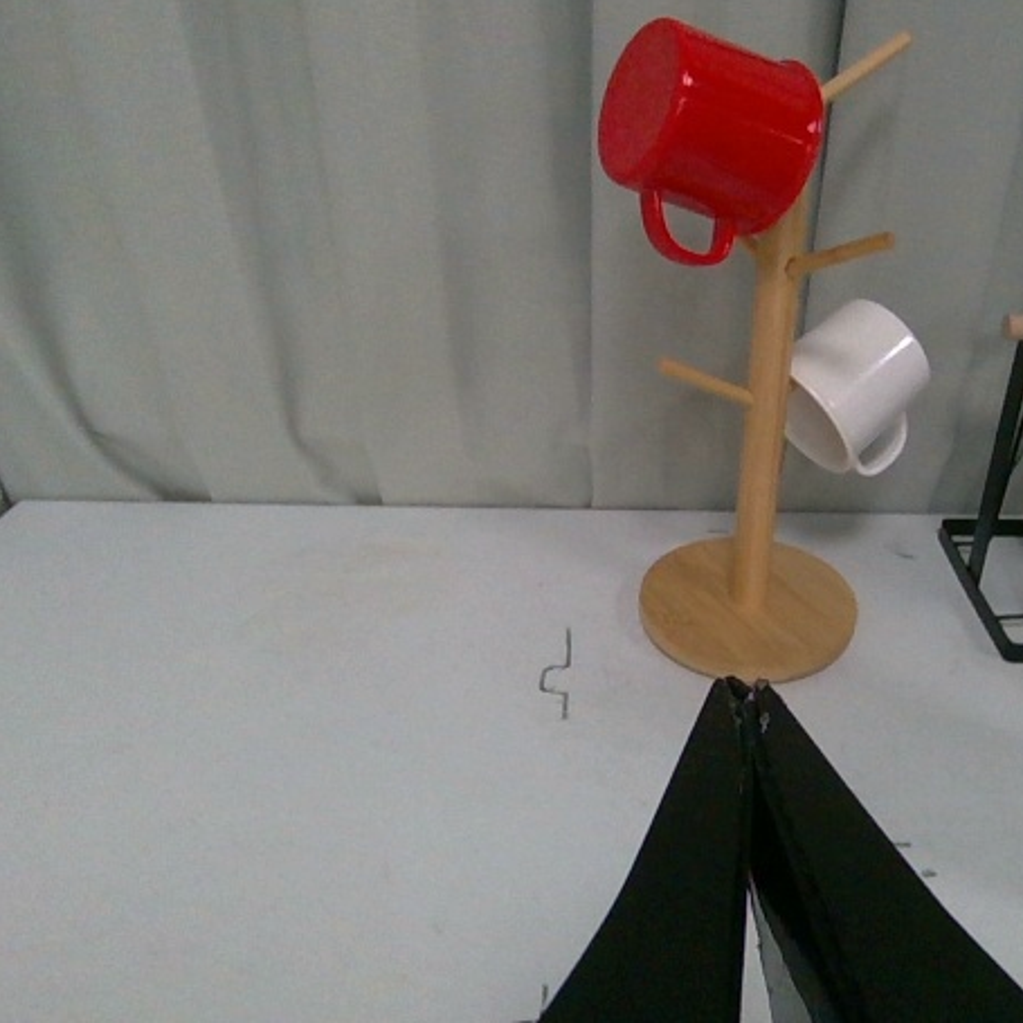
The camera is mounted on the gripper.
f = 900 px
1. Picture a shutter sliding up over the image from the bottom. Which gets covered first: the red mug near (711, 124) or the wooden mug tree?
The wooden mug tree.
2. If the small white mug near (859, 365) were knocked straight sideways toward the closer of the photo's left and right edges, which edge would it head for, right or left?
Right.
